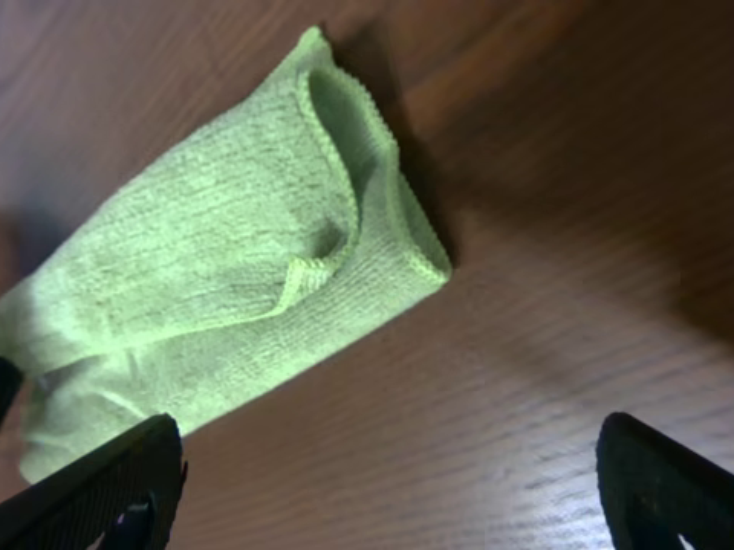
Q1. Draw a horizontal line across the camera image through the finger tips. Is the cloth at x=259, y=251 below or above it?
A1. above

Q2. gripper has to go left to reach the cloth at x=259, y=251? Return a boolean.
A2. true

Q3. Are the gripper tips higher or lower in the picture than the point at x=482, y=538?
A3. higher

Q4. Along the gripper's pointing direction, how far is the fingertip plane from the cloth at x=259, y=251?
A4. 0.093 meters

